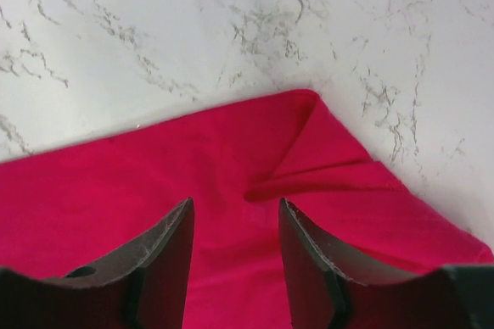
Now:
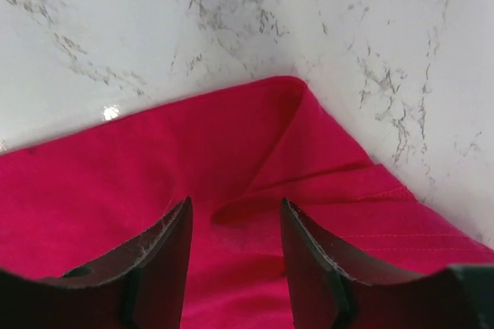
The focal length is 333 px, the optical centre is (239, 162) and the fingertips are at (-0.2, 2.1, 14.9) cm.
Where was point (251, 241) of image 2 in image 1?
[273, 219]
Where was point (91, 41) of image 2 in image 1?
[162, 60]
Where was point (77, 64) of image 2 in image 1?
[151, 77]
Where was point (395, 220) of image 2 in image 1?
[391, 207]
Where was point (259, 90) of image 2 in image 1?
[283, 99]
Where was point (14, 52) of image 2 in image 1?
[108, 68]
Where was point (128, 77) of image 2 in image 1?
[186, 87]
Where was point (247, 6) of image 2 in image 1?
[276, 38]
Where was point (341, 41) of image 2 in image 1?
[347, 64]
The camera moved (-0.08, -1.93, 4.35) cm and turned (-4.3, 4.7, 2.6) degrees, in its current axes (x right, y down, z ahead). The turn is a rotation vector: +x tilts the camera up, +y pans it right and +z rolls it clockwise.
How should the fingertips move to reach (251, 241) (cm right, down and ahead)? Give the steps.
Same point in image 1: (273, 219)
Lens distortion: small
Without the rotation = (273, 219) rotated by (4.3, -4.7, -2.6) degrees = (247, 192)
Shift in y = 192 - 241 = -49 px
Pixels from centre = 192 - 162 = 30 px
Depth = (focal length × move down - pixels from centre × move ahead) / shift = (333 × (-1.93) - 30 × 4.35) / (-49) = (-642.69 - 130.5) / (-49) = -773.19 / (-49) = 15.8 cm
Right of the camera = (x - centre x) × depth / focal length = (251 - 239) × 15.8 / 333 = 0.6 cm
Down from the camera = (y - centre y) × depth / focal length = (241 - 162) × 15.8 / 333 = 3.7 cm
From the fingertips = (right, down, depth) - fingertips = (0.6, 3.7, 15.8) - (-0.2, 2.1, 14.9) = (0.8, 1.6, 0.9) cm
Between the fingers? maybe
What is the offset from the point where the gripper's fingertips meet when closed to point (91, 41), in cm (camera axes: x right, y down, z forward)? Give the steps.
Same point in image 1: (162, 60)
Lens distortion: small
Without the rotation = (162, 60) rotated by (4.3, -4.7, -2.6) degrees = (125, 34)
Shift in x = 125 - 91 = 34 px
Pixels from centre = 125 - 239 = -114 px
Depth = (focal length × move right - pixels from centre × move ahead) / shift = (333 × (-0.08) - (-114) × 4.35) / 34 = (-26.64 - (-495.9)) / 34 = 469.26 / 34 = 13.8 cm
Right of the camera = (x - centre x) × depth / focal length = (91 - 239) × 13.8 / 333 = -6.1 cm
Down from the camera = (y - centre y) × depth / focal length = (41 - 162) × 13.8 / 333 = -5.0 cm
From the fingertips = (right, down, depth) - fingertips = (-6.1, -5.0, 13.8) - (-0.2, 2.1, 14.9) = (-5.9, -7.1, -1.1) cm
Between the fingers? no
